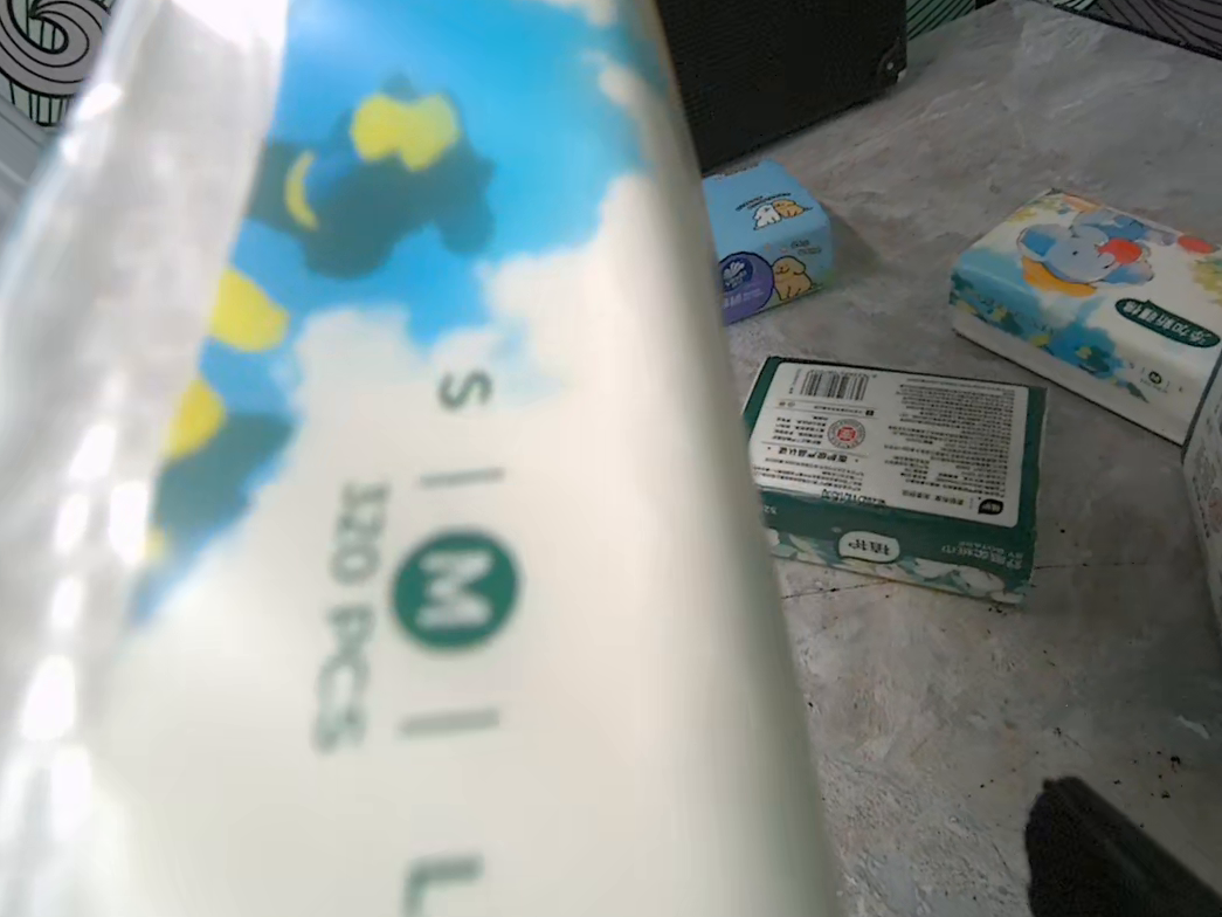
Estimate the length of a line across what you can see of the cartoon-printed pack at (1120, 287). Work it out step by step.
Actual span ≈ 9.7 cm
Edges: (1070, 388), (1152, 223)
Span in pixels = √((1152 - 1070)² + (388 - 223)²) = 184 px
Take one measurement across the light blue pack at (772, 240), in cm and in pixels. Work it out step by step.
Actual span ≈ 9.5 cm
Edges: (760, 163), (782, 302)
Span in pixels = √((782 - 760)² + (302 - 163)²) = 141 px
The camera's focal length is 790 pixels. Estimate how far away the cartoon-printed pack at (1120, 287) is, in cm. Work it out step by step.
Depth = focal length · actual span / span in pixels = 790 · 9.7 / 184 = 41.6 cm
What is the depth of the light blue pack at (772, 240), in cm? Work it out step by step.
Depth = focal length · actual span / span in pixels = 790 · 9.5 / 141 = 53.2 cm
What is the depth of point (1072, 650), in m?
0.34
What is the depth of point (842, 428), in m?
0.38
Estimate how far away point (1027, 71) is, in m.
0.70
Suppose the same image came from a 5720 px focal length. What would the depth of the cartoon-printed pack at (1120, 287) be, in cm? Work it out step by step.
Depth = focal length · actual span / span in pixels = 5720 · 9.7 / 184 = 301.5 cm
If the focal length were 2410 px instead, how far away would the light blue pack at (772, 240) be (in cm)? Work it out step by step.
Depth = focal length · actual span / span in pixels = 2410 · 9.5 / 141 = 162.4 cm
